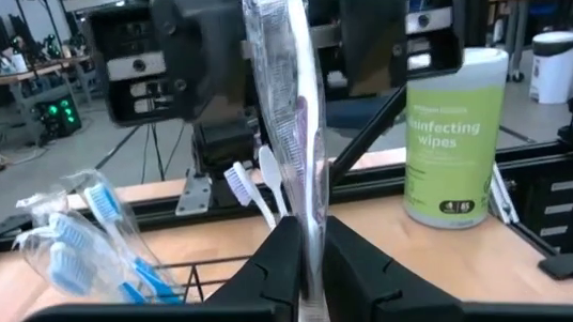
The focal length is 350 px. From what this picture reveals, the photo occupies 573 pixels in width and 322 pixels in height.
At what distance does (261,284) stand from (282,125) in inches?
2.03

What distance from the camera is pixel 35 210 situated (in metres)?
0.18

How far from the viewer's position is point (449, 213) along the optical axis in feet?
1.44

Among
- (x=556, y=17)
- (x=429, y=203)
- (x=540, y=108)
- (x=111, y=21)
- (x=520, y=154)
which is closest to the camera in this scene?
(x=111, y=21)

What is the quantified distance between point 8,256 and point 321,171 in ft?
1.96

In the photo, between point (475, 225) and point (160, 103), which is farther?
point (475, 225)

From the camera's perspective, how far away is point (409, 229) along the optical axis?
0.46 meters

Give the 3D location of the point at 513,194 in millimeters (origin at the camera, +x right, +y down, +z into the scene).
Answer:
(372, 54, 575)

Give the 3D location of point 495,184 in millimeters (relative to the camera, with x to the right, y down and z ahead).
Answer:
(280, 32, 471)

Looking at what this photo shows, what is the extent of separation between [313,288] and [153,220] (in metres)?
0.48

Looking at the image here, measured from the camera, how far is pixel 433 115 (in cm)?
40.5

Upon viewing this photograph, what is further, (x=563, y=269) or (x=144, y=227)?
(x=144, y=227)

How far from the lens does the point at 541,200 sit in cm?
56.6

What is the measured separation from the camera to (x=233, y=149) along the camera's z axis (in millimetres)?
505

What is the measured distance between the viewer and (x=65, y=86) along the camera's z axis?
470.9 cm

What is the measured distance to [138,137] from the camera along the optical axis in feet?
12.72

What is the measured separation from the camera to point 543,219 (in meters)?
0.58

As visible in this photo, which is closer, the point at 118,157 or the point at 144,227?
the point at 144,227

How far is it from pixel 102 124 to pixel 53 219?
510.9cm

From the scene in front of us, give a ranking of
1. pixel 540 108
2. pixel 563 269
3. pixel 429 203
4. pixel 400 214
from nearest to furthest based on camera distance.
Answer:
pixel 563 269
pixel 429 203
pixel 400 214
pixel 540 108

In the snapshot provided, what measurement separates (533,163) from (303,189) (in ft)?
1.95

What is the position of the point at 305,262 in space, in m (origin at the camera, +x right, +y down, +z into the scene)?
(0.005, 0.028, 0.096)

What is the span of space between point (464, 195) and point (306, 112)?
393mm
